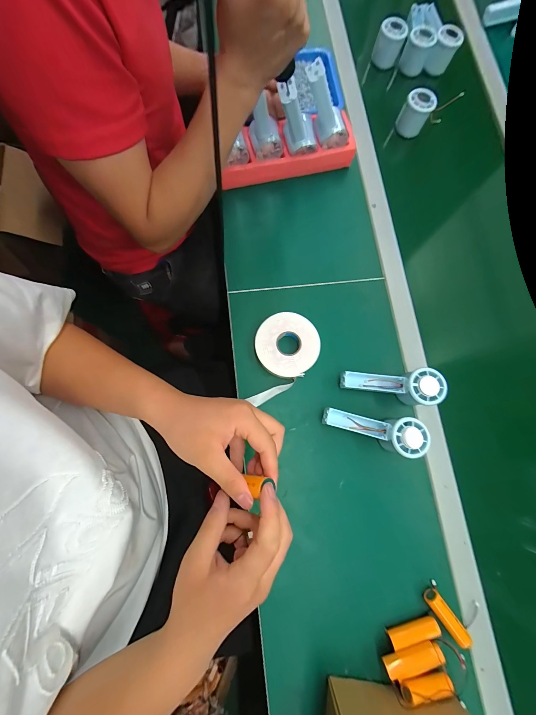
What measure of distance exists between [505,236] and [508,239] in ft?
0.05

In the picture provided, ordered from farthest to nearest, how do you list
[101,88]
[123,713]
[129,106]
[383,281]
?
[383,281]
[129,106]
[101,88]
[123,713]

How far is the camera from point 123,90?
0.29 meters

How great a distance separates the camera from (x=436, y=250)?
1.19m

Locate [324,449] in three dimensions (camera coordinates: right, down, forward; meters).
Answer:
(0.092, 0.151, 0.445)

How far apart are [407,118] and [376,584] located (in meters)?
0.89

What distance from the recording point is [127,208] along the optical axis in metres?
0.38

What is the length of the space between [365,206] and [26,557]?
0.72 metres

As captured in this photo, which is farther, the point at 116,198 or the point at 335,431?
the point at 335,431

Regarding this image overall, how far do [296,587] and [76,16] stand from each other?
2.316 feet

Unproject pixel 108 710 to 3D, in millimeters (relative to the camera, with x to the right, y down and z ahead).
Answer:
(-144, 321, 246)

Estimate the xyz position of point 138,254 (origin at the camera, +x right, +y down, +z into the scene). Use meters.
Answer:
(-0.271, -0.215, 0.566)

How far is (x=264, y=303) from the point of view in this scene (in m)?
0.50

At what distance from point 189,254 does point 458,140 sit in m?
0.93

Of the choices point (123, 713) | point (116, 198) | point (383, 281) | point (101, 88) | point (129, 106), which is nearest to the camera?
point (123, 713)

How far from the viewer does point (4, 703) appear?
207mm

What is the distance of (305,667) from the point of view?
388mm

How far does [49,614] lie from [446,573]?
513 millimetres

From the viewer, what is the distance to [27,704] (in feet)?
0.79

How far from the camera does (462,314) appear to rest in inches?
44.16

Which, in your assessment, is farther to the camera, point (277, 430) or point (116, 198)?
point (116, 198)

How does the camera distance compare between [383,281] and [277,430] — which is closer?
[277,430]

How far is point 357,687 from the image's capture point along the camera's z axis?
14.33 inches
